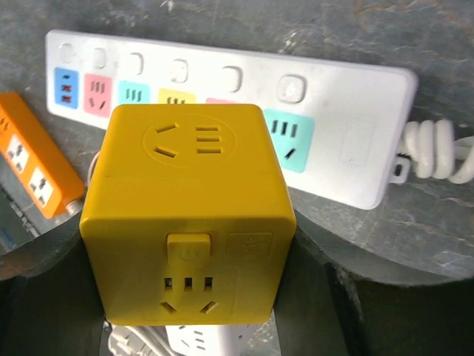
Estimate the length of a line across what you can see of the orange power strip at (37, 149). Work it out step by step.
Real span ≈ 5.7 cm
Endpoints: (12, 167), (52, 140)
Apparent span = √((52 − 12)² + (167 − 140)²) = 48 px
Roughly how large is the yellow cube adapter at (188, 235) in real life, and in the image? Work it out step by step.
Real span ≈ 7.7 cm
Endpoints: (188, 104), (188, 324)
Apparent span = 324 − 104 = 220 px
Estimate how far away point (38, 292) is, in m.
0.07
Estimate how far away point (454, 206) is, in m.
0.20
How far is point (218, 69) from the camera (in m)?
0.23
